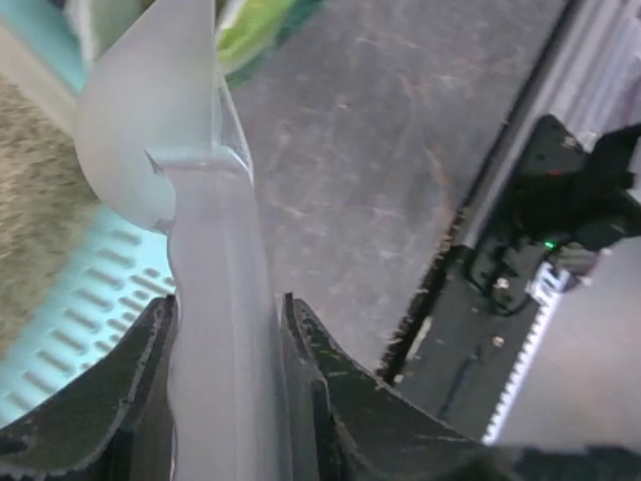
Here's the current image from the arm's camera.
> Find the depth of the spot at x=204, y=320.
Estimated at 130 millimeters.
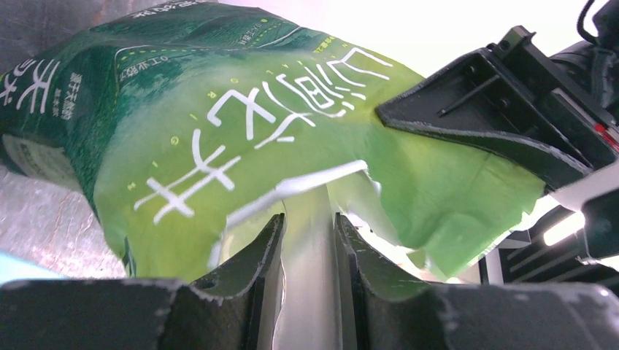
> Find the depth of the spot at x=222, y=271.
Estimated at 77 millimeters.
